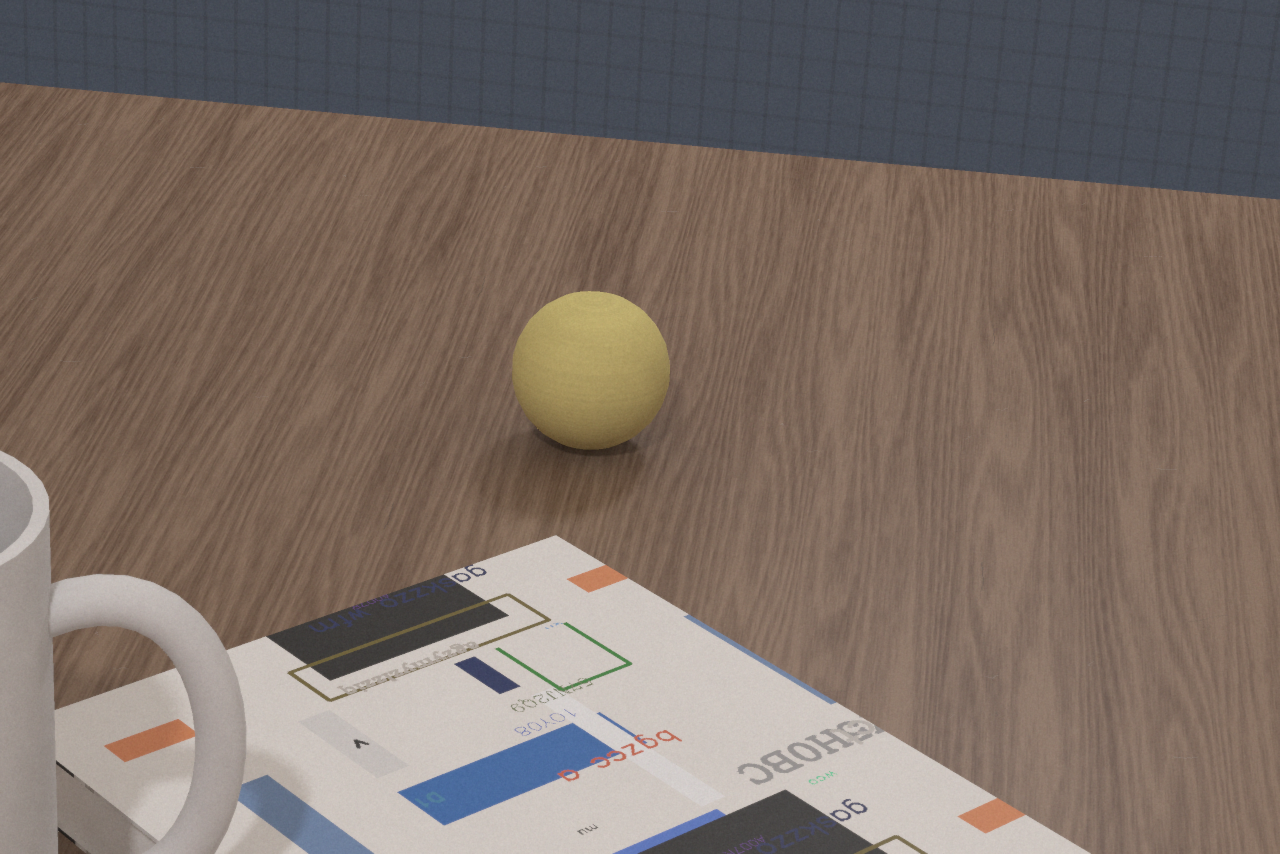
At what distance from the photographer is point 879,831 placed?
70.6 cm

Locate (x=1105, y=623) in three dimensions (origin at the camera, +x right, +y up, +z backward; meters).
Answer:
(0.116, -0.049, -0.832)

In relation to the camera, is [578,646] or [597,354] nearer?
[578,646]

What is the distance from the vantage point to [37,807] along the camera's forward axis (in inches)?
24.91

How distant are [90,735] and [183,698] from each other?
0.025 metres

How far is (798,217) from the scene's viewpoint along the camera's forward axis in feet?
3.493

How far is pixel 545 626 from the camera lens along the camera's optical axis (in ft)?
2.553

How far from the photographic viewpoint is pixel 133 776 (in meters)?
0.710

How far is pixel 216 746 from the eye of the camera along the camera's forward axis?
640mm

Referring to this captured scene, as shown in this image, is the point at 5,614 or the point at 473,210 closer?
the point at 5,614

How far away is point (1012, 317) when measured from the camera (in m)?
1.002

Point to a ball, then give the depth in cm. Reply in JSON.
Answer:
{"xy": [590, 370], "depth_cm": 87.8}

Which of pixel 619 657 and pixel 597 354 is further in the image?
pixel 597 354

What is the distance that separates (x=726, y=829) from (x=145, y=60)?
2.735 m

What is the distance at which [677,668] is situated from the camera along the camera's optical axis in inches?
30.07

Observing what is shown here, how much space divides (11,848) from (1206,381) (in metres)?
0.452

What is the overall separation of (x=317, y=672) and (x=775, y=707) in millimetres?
104

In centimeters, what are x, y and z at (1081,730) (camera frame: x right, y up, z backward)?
(10.4, -7.1, -78.4)
